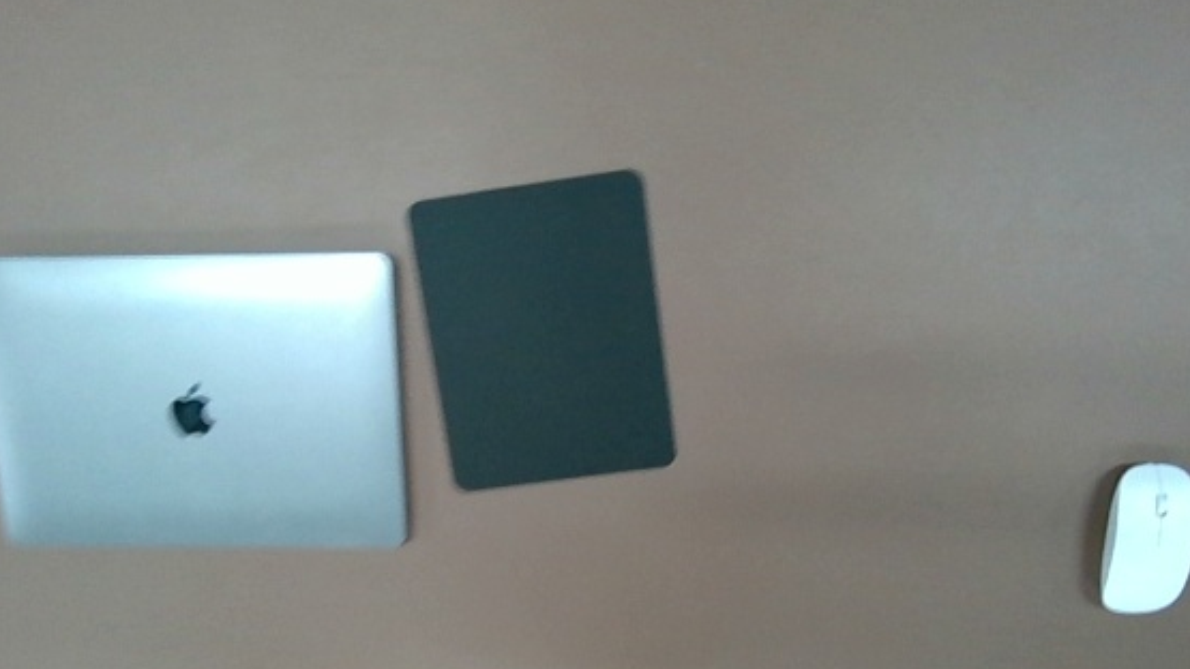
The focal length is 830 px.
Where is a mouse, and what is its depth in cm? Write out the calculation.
Pixel: (1156, 504)
Edge pixels: (1145, 612), (1156, 464)
Apparent span = √((1156 − 1145)² + (612 − 464)²) = 148 px
Physical span ≈ 11.0 cm
Distance from the camera = focal length × physical span / apparent span = 830 × 11.0 / 148 = 61.7 cm
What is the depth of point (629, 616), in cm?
62.6
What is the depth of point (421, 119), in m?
0.56
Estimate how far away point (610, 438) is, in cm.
59.7
